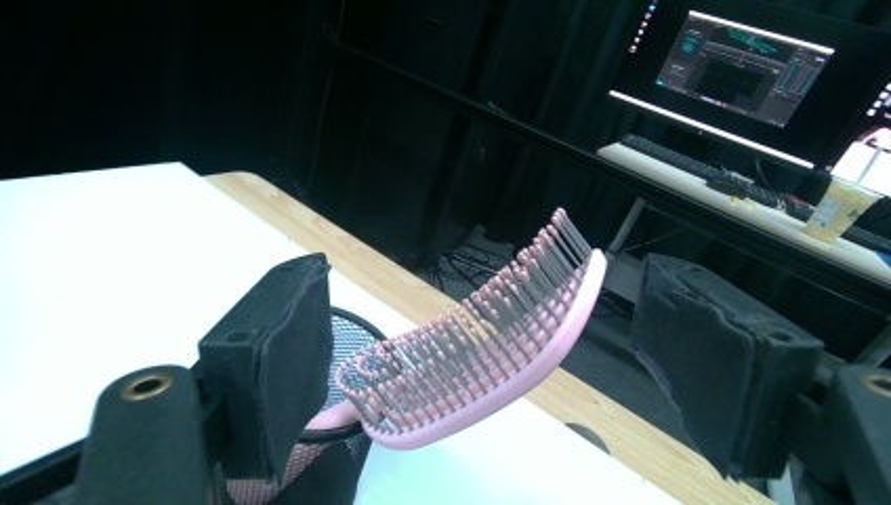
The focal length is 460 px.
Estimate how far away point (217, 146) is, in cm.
133.5
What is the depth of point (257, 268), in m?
0.43
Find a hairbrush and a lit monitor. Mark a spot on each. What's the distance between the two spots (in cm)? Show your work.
Hairbrush: at (494, 337), depth ≈ 15.9 cm
Lit monitor: at (751, 57), depth ≈ 121.5 cm
Gap across the image ≈ 97.5 cm
Depth gap = 121.5 - 15.9 = 105.6 cm
Distance = √(gap across the image² + depth gap²) = √(97.5² + 105.6²) = 143.7 cm
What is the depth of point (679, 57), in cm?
129.3
